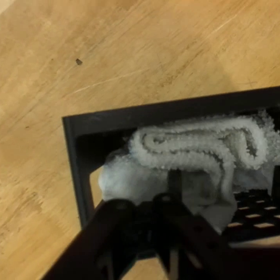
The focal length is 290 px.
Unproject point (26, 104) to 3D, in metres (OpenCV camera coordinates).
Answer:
(-0.106, -0.034, 0.286)

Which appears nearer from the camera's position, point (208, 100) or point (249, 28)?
point (208, 100)

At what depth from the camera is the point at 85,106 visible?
28.3 centimetres

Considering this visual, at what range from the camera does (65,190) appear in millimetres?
286

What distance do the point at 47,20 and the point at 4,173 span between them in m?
0.15

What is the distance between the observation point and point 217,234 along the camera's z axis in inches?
3.53

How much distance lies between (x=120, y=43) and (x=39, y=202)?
17.2 cm

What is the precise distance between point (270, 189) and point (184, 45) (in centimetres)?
16.3

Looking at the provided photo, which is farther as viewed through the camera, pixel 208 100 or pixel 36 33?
pixel 36 33

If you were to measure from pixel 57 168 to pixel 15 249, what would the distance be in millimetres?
87

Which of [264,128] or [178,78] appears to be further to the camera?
[178,78]

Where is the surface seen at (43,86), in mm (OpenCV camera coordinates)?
(-91, -50, 284)

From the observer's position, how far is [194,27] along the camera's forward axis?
27.5cm

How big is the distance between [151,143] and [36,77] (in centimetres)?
17.5

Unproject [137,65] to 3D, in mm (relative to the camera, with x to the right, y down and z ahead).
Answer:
(-2, -72, 279)

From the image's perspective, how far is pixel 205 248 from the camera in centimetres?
8.3

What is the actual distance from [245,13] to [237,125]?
0.554 ft

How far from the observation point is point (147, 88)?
0.915 ft

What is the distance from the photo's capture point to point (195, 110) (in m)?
0.14

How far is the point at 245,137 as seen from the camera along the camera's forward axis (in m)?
0.16

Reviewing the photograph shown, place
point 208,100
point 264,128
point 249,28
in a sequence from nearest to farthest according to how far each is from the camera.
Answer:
1. point 208,100
2. point 264,128
3. point 249,28

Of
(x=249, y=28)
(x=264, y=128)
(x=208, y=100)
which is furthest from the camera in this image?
(x=249, y=28)

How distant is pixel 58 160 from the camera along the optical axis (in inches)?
11.24
